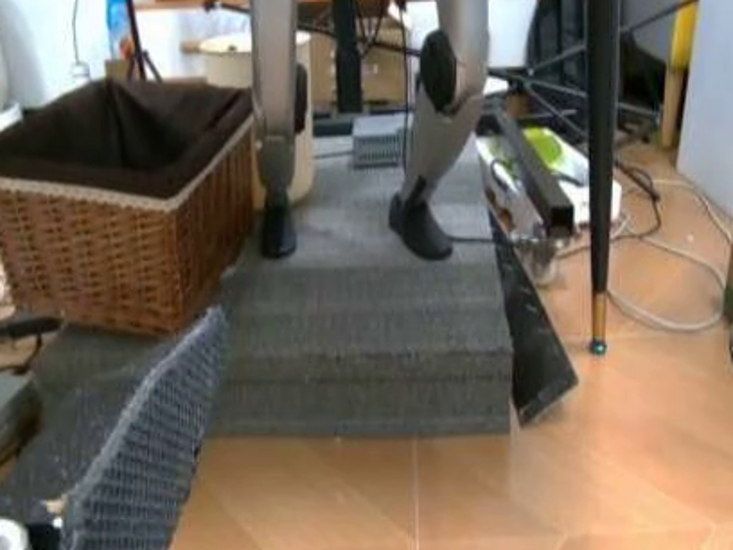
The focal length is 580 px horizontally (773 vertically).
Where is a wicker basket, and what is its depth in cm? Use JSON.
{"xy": [110, 200], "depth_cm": 83.0}
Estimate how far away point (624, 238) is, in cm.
135.4
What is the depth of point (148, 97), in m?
1.141
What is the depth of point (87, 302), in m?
0.906
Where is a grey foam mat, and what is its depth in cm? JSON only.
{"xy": [369, 320], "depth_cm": 92.5}
